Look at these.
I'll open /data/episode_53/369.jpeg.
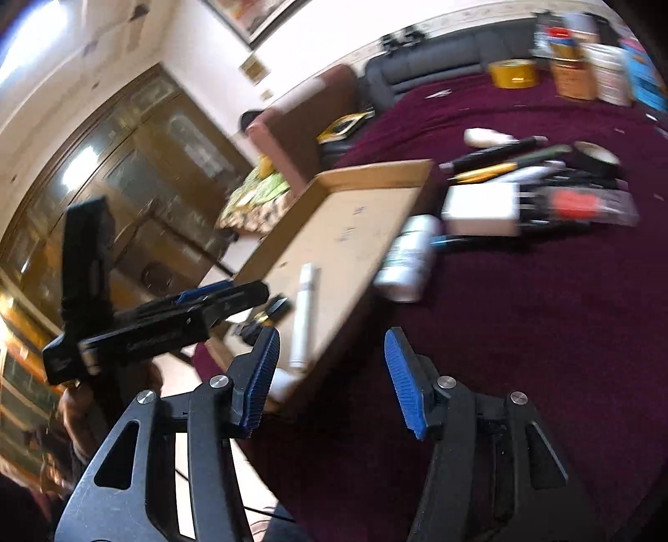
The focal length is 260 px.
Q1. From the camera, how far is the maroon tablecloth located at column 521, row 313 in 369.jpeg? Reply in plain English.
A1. It's about 0.14 meters away.

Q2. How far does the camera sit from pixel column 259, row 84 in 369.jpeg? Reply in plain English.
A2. The camera is 1.96 meters from pixel column 259, row 84 in 369.jpeg.

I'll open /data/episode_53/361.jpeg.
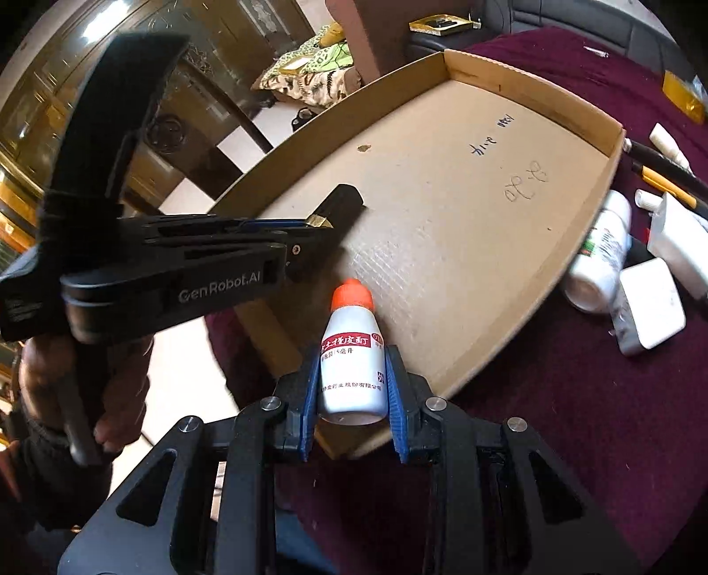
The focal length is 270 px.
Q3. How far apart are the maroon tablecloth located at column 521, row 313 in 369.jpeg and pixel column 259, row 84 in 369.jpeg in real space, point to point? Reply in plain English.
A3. Roughly 2.74 meters.

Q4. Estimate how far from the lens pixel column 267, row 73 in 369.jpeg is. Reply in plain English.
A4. I'd say 1.81 meters.

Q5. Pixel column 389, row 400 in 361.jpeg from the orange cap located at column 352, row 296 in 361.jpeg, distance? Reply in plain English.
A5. I get 0.06 meters.

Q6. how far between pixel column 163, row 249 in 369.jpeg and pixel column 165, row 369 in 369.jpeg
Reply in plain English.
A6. Around 1.34 meters, point to point.

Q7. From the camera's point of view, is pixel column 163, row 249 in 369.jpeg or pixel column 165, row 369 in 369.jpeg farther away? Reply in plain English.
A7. The farther one is pixel column 163, row 249 in 369.jpeg.

